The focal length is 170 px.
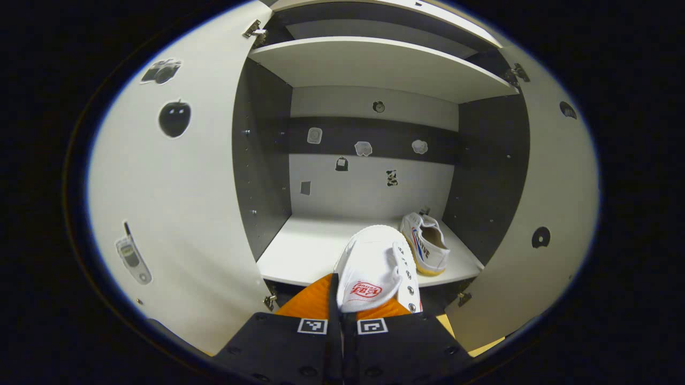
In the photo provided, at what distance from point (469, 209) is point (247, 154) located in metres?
0.511

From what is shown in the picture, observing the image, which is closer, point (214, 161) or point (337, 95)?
point (214, 161)

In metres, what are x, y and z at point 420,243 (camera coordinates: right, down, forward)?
(0.154, 0.110, 0.297)

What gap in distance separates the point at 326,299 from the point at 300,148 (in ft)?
1.392

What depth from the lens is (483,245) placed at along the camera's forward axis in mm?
271

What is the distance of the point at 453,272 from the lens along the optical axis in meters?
0.266

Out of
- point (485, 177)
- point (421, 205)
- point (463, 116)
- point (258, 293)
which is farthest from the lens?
point (421, 205)

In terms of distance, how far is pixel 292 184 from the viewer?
48.3cm

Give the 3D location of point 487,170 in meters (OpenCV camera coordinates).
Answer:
(0.333, -0.060, 0.283)

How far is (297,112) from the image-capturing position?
0.401m

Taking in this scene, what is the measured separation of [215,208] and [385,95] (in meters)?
0.465

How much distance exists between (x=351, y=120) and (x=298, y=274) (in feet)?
1.385

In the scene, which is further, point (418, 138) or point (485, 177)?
point (418, 138)

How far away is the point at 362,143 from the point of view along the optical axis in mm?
432

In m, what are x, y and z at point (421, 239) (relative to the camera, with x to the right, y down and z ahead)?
(0.155, 0.102, 0.299)

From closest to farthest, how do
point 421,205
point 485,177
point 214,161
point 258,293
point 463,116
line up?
point 214,161 < point 258,293 < point 485,177 < point 463,116 < point 421,205

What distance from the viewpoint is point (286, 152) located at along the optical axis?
0.422 meters

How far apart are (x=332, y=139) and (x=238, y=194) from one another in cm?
29.0

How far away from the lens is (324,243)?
1.269 feet

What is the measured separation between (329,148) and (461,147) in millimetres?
380

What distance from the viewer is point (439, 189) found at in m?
0.472

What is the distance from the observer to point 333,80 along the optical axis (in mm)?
332
